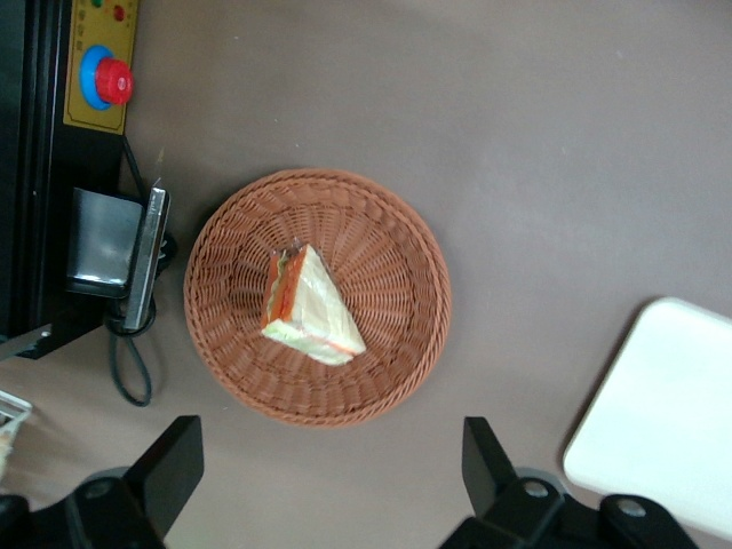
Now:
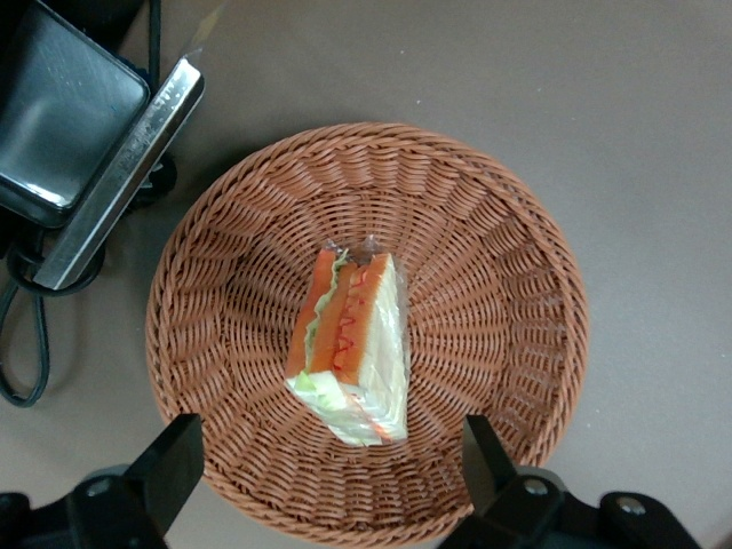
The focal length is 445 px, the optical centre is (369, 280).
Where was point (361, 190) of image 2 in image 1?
[283, 212]
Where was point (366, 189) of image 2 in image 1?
[285, 210]
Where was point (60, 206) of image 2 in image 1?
[121, 284]
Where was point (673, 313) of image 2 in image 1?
[512, 214]
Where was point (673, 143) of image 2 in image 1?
[465, 108]
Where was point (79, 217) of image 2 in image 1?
[134, 287]
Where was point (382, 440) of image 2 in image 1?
[351, 355]
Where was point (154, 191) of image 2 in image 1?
[167, 257]
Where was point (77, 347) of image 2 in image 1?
[160, 362]
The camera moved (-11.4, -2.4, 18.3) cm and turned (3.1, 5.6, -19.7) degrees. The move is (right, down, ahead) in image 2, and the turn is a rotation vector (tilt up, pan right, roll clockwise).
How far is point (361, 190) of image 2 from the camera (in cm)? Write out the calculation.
Same point in image 1: (283, 212)
Lens distortion: small
With the camera's turn undone = (283, 212) rotated by (-3.1, -5.6, 19.7) degrees = (263, 202)
Disparity in x = 263 - 361 = -98 px
Pixels from centre = 263 - 369 = -106 px
Depth = (focal length * move right - pixels from centre * move ahead) / disparity = (445 * (-11.4) - (-106) * 18.3) / (-98) = (-5073 - (-1939.8)) / (-98) = -3133.2 / (-98) = 32.0 cm
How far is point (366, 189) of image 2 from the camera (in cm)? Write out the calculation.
Same point in image 1: (285, 210)
Lens distortion: small
With the camera's turn undone = (285, 210) rotated by (-3.1, -5.6, 19.7) degrees = (266, 201)
Disparity in x = 266 - 366 = -100 px
Pixels from centre = 266 - 369 = -103 px
Depth = (focal length * move right - pixels from centre * move ahead) / disparity = (445 * (-11.4) - (-103) * 18.3) / (-100) = (-5073 - (-1884.9)) / (-100) = -3188.1 / (-100) = 31.9 cm
